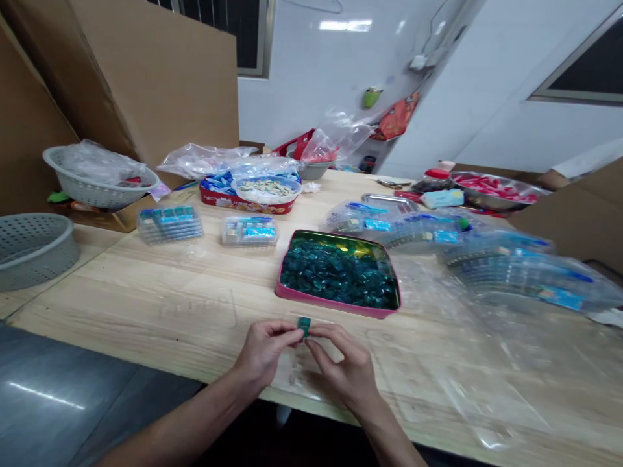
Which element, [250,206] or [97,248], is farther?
[250,206]

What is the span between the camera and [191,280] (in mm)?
411

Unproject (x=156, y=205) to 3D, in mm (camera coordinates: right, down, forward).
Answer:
(-506, -123, 568)

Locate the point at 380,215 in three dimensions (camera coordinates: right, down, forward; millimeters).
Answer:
(176, -63, 613)

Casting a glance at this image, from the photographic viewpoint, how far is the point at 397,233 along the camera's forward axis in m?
0.604

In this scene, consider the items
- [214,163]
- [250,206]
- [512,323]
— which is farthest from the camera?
[214,163]

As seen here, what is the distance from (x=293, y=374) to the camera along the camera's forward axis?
329 millimetres

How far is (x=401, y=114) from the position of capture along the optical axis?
5.194ft

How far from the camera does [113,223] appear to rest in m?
0.458

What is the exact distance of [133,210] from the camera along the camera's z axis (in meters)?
0.468

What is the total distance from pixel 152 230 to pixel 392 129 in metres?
1.793

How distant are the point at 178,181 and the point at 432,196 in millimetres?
1058

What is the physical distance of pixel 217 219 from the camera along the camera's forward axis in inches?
23.26

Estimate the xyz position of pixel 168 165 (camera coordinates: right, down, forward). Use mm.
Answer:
(-492, -316, 610)

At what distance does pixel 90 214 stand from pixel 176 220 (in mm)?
265

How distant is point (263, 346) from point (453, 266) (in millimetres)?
582

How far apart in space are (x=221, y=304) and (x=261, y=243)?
22.6 centimetres

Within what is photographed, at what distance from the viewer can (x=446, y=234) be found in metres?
0.622

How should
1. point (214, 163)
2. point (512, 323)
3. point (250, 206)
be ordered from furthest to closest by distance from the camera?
point (214, 163), point (250, 206), point (512, 323)

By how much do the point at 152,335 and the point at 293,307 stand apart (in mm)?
270

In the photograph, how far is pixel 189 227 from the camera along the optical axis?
0.489 m
